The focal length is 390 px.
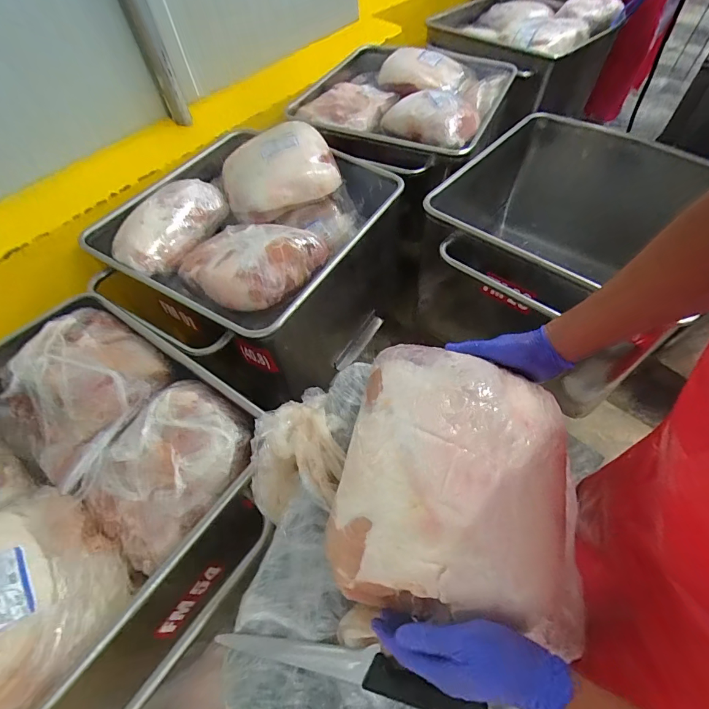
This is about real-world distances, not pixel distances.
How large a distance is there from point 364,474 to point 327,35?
1.75 m

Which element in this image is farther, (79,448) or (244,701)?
(79,448)

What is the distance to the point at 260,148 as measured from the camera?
3.556 feet

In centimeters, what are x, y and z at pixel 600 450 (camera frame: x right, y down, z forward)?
(83.0, 32.3, 133.0)

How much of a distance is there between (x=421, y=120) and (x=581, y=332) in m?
0.97

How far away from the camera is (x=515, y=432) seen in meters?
0.45

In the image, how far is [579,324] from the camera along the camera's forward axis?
484 millimetres

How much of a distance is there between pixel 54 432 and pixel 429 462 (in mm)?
740

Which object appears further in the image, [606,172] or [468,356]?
[606,172]

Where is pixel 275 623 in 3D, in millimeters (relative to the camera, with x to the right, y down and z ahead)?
(-101, 344, 505)

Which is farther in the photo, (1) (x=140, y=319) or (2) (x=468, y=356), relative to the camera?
(1) (x=140, y=319)

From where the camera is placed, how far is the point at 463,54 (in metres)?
1.41

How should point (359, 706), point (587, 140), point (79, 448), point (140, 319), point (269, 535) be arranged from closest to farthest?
point (359, 706) → point (269, 535) → point (79, 448) → point (140, 319) → point (587, 140)

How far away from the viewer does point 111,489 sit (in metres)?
0.69

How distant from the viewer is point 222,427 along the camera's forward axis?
0.72 m

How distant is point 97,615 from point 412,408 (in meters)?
0.58

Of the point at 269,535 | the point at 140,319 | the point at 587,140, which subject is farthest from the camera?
the point at 587,140

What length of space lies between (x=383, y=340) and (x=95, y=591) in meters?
1.20

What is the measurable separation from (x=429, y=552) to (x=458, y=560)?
29mm

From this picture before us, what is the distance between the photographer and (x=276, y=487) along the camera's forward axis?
0.63 meters

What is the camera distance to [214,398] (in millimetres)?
769

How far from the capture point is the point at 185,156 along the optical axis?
4.385ft

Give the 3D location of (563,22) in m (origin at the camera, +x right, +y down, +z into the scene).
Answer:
(0.761, -1.205, 1.434)
